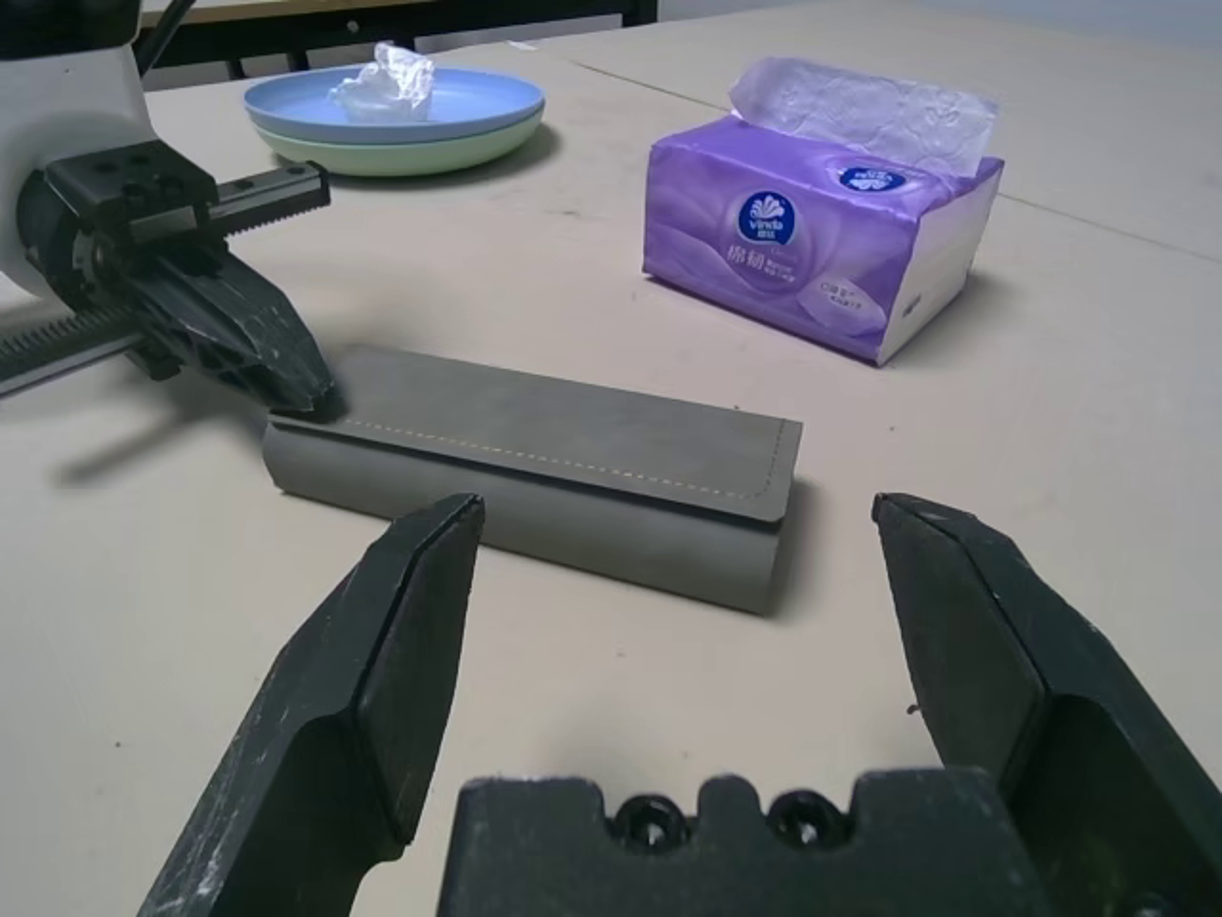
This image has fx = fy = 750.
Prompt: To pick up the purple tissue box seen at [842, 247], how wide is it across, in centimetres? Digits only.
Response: 8.0

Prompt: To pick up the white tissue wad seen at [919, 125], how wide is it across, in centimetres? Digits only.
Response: 2.8

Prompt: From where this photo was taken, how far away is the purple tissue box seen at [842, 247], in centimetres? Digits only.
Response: 28.3

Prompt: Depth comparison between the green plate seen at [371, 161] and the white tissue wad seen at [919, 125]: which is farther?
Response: green plate

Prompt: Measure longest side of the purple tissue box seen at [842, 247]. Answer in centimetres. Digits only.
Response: 14.4

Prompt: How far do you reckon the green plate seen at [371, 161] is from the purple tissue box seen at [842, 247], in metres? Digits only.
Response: 0.285

